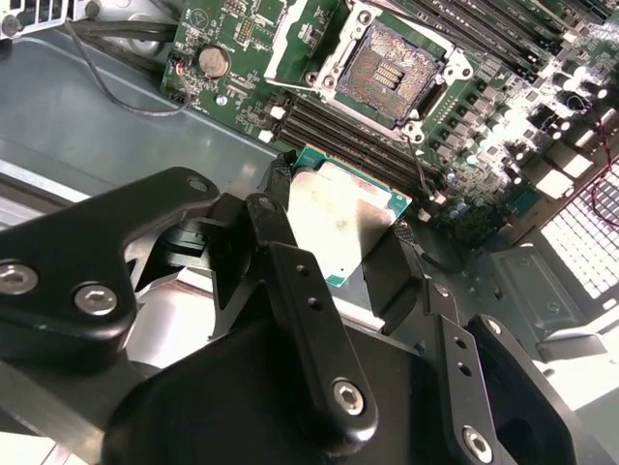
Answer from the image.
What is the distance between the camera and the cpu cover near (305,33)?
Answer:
Roughly 25.8 cm.
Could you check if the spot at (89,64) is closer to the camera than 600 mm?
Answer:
Yes.
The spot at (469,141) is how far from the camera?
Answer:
Roughly 29.9 cm.
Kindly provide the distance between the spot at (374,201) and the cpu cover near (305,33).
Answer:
Roughly 17.2 cm.
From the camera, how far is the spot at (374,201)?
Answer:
Roughly 14.1 cm.
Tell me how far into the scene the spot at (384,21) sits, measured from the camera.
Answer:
Roughly 25.0 cm.
